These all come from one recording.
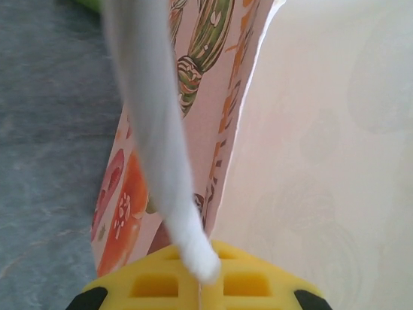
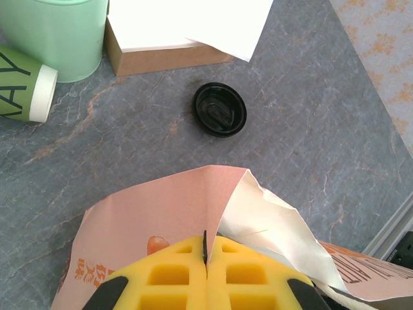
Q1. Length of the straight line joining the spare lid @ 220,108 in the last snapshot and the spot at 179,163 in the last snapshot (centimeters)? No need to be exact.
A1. 12 cm

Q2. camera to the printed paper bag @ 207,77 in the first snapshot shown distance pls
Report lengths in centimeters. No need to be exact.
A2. 11 cm

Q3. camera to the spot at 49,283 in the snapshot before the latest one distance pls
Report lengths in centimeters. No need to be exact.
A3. 30 cm

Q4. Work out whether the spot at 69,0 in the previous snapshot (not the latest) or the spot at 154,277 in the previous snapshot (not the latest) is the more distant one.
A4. the spot at 69,0 in the previous snapshot (not the latest)

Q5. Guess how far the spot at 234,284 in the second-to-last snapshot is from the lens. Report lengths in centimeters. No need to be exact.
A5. 7 cm

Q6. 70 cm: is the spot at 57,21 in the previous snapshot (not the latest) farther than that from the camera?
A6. no

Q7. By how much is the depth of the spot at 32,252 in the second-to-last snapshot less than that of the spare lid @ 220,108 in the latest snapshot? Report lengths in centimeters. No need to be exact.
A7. 11 cm

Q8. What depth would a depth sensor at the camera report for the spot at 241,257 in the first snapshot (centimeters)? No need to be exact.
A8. 8 cm

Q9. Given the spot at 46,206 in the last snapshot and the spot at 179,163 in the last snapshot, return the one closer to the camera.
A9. the spot at 46,206 in the last snapshot

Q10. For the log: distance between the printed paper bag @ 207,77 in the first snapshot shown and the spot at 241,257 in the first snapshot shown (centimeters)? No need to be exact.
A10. 6 cm

